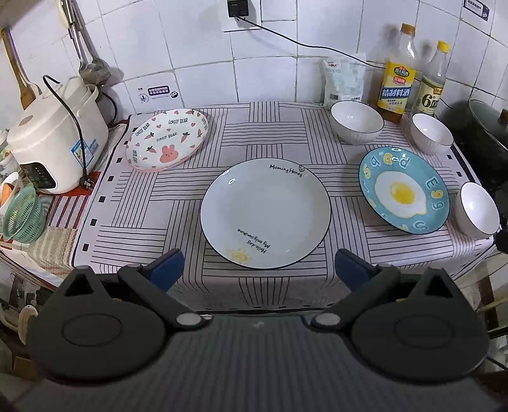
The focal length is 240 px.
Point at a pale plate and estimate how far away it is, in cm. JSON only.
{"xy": [265, 212], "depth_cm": 40.2}
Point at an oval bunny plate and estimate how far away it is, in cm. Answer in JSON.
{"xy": [167, 138], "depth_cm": 52.3}
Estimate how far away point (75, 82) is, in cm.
39.1
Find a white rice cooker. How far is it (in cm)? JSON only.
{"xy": [56, 139], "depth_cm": 34.3}
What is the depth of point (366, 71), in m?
0.502
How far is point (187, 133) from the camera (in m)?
0.526
